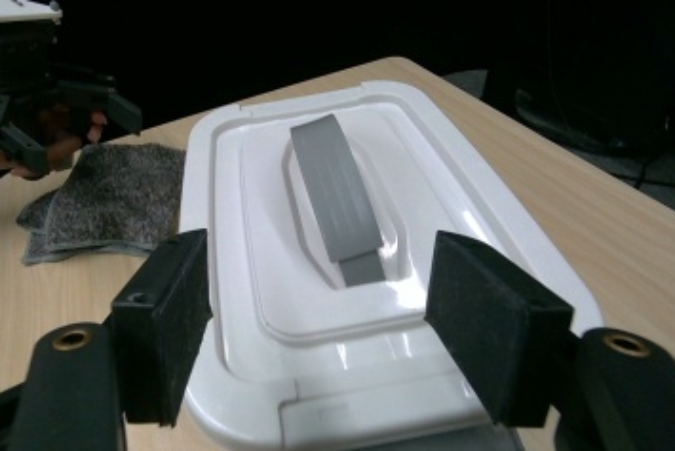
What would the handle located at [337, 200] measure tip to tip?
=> About 8.3cm.
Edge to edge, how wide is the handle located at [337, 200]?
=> About 2.4cm.
